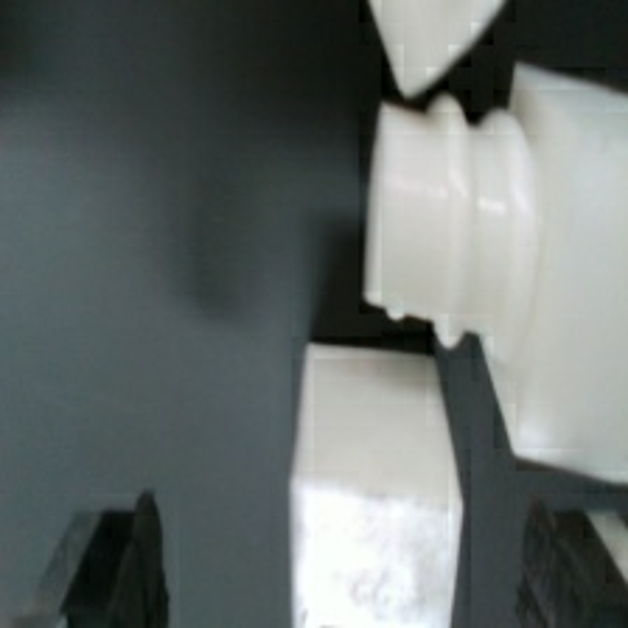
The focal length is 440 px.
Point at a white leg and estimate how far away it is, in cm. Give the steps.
Position in the image: (379, 492)
Edges: (292, 486), (458, 486)
Apparent size = 458 − 292 = 166 px
Physical size ≈ 3.0 cm
Distance from the camera = focal length × physical size ÷ apparent size = 440 × 3.0 ÷ 166 = 8.0 cm
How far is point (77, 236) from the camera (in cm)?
10.4
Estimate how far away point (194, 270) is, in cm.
10.4
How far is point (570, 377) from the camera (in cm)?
7.0
